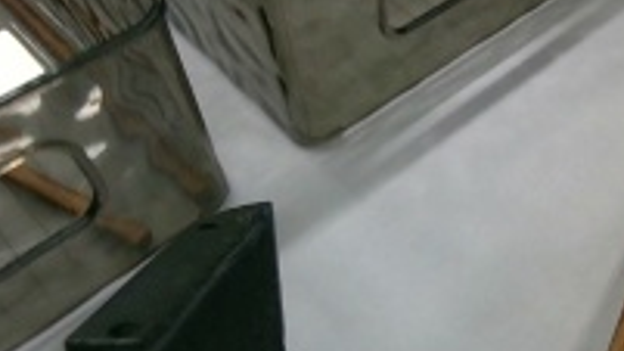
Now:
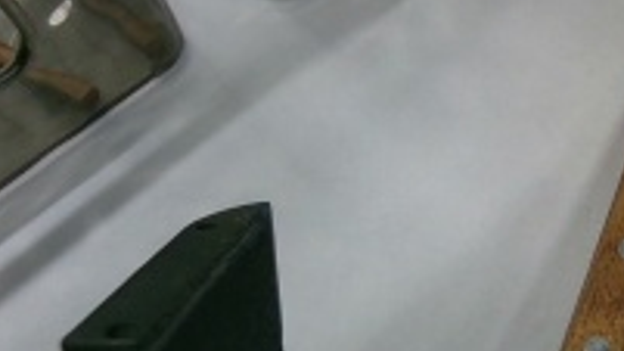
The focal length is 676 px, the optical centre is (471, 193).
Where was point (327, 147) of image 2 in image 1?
[350, 287]
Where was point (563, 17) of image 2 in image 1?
[568, 170]
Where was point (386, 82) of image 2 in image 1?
[406, 228]
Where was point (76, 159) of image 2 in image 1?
hidden
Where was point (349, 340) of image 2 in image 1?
out of view
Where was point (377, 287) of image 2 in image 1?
out of view
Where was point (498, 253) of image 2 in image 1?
out of view
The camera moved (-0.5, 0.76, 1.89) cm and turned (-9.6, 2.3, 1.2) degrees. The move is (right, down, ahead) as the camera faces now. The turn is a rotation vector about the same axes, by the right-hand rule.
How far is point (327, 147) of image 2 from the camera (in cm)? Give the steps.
Match in image 1: (350, 287)
Lens distortion: small
Without the rotation = (350, 287) rotated by (9.6, -2.3, -1.2) degrees = (324, 176)
Shift in y = 176 - 147 = 29 px
Pixels from centre = 176 - 193 = -17 px
Depth = (focal length * move down - pixels from centre * move ahead) / shift = (676 * 0.76 - (-17) * 1.89) / 29 = (513.76 - (-32.13)) / 29 = 545.89 / 29 = 18.8 cm
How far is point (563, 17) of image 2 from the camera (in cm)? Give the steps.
Match in image 1: (568, 170)
Lens distortion: small
Without the rotation = (568, 170) rotated by (9.6, -2.3, -1.2) degrees = (540, 53)
Shift in y = 53 - 17 = 36 px
Pixels from centre = 53 - 193 = -140 px
Depth = (focal length * move down - pixels from centre * move ahead) / shift = (676 * 0.76 - (-140) * 1.89) / 36 = (513.76 - (-264.6)) / 36 = 778.36 / 36 = 21.6 cm
